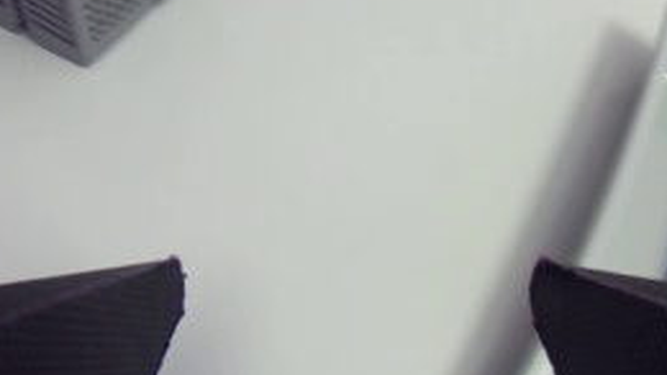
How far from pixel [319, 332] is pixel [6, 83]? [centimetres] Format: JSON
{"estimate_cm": 22.6}
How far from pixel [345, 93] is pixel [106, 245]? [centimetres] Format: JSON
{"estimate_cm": 15.1}
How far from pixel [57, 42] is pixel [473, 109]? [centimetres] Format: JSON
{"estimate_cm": 24.2}
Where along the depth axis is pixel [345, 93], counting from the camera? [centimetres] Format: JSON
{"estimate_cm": 32.1}
